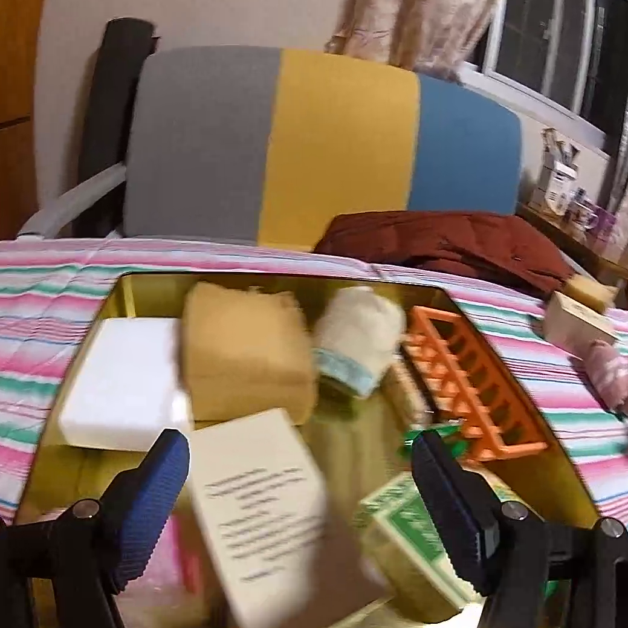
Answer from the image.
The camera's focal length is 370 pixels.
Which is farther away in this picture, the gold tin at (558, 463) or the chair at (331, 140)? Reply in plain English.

Checking the gold tin at (558, 463) against the chair at (331, 140), the farther from the camera turns out to be the chair.

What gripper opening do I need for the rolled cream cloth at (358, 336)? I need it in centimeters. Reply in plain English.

A grasp on the rolled cream cloth at (358, 336) requires a jaw opening of about 5.6 centimeters.

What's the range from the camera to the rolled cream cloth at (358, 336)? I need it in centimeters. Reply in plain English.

In this image, the depth of the rolled cream cloth at (358, 336) is roughly 23.4 centimeters.

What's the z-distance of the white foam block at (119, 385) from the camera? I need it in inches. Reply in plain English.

In this image, the depth of the white foam block at (119, 385) is roughly 7.1 inches.

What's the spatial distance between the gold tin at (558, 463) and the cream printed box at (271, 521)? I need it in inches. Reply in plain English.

The gold tin at (558, 463) and the cream printed box at (271, 521) are 6.4 inches apart.

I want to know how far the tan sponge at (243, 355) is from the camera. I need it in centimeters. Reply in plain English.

In this image, the depth of the tan sponge at (243, 355) is roughly 19.5 centimeters.

